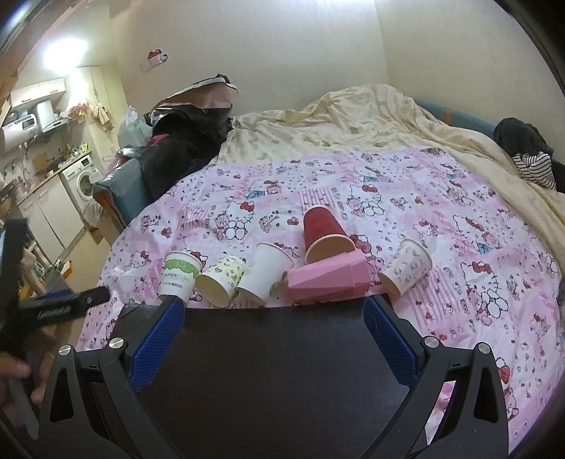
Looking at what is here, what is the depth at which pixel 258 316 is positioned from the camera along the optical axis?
12.73 inches

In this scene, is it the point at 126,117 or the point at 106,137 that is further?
the point at 106,137

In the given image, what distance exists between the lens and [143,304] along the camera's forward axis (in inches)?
14.18

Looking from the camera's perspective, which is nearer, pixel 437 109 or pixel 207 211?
pixel 207 211

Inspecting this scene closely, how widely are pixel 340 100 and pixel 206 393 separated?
59.90 inches

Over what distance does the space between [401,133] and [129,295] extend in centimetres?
126.8

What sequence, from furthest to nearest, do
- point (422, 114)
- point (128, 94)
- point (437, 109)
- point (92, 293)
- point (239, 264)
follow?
point (128, 94) → point (422, 114) → point (437, 109) → point (239, 264) → point (92, 293)

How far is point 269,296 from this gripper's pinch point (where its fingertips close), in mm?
203

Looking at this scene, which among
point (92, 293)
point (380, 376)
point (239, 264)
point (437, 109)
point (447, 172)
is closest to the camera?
point (92, 293)

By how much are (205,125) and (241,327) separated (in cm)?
108.9

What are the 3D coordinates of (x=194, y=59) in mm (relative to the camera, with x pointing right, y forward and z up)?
(-582, 1131, 1293)

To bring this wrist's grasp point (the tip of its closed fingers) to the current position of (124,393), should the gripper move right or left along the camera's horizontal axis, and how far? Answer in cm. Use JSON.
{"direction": "left", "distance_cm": 4.6}

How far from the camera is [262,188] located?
2.063 ft

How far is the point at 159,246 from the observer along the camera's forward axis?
0.492 metres

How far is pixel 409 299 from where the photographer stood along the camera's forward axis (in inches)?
11.17

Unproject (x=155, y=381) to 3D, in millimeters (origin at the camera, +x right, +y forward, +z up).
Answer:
(-175, 233, -219)

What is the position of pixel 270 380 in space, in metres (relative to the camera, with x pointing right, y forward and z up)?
(-0.004, 0.236, -0.188)

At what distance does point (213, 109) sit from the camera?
1007 millimetres

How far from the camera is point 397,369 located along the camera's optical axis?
2.57 inches

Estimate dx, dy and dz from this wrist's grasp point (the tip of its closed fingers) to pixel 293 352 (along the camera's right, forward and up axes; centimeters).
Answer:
(2.7, 13.8, -12.5)

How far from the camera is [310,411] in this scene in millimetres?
194

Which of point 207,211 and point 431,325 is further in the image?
point 207,211

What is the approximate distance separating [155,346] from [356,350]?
0.263 m

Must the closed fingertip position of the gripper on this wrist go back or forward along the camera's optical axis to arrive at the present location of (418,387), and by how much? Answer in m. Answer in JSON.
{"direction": "back", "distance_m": 0.087}

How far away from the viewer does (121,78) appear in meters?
1.092

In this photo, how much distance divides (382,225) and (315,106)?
3.739 feet

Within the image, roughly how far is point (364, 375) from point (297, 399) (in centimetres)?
9.0
